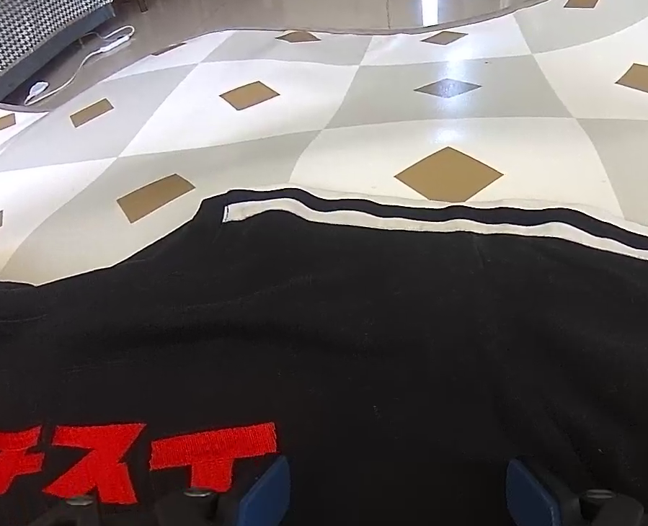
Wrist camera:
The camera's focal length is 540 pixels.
distance the red lettering near 101,453 and point 76,163
(in inches)
It may not be in the frame, in which case answer None. 13.3 inches
What depth does the camera see point 40,168 at? (in inches) 16.9 inches
Tell me how far it is between point 219,1 and point 135,481. (in inches) 87.2 inches
